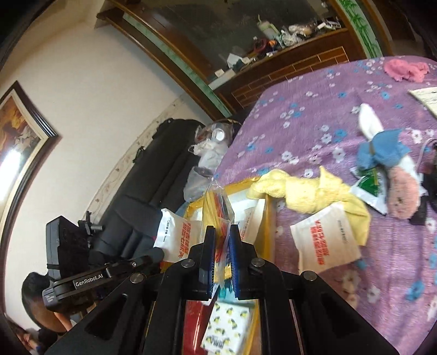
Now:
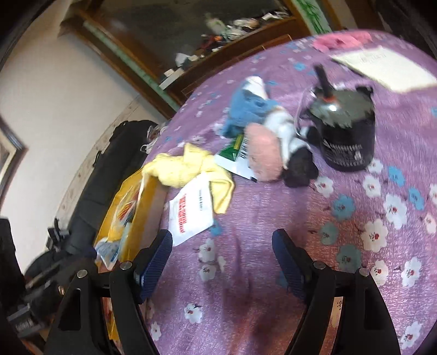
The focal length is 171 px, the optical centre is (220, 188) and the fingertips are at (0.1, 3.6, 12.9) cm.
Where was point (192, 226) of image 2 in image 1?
[332, 259]
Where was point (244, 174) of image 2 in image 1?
[380, 209]
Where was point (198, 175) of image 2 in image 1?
[333, 203]
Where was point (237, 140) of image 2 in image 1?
[373, 174]
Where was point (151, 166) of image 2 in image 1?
[273, 185]
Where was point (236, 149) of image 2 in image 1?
[375, 184]
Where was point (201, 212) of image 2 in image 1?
[346, 244]
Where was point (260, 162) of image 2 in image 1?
[407, 206]
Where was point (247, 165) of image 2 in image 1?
[382, 201]
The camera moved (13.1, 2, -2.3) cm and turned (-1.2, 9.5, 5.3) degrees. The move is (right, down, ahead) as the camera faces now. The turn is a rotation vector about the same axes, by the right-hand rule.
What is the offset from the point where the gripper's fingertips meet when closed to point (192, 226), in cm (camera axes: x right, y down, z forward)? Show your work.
Match in image 1: (332, 259)
Lens distortion: too large to triangulate
Depth ≈ 18.0 cm
Right of the camera ≈ -3.1 cm
Down from the camera ≈ 4.1 cm
Offset = (right, down, depth) − fingertips = (-3.1, 4.1, 18.0) − (0.1, 3.6, 12.9) = (-3.2, 0.5, 5.1) cm
Would the fingertips close on that exact spot? no
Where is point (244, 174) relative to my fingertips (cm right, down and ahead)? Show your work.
Match in image 1: (380, 209)
Lens distortion: too large to triangulate
Depth ≈ 17.3 cm
Right of the camera = (x − centre x) × depth ÷ focal length = (244 − 220) × 17.3 ÷ 171 = 2.4 cm
Down from the camera = (y − centre y) × depth ÷ focal length = (174 − 188) × 17.3 ÷ 171 = -1.4 cm
Offset = (right, down, depth) − fingertips = (2.4, -1.4, 17.3) − (0.1, 3.6, 12.9) = (2.3, -5.0, 4.4) cm
Would the fingertips close on that exact spot? no
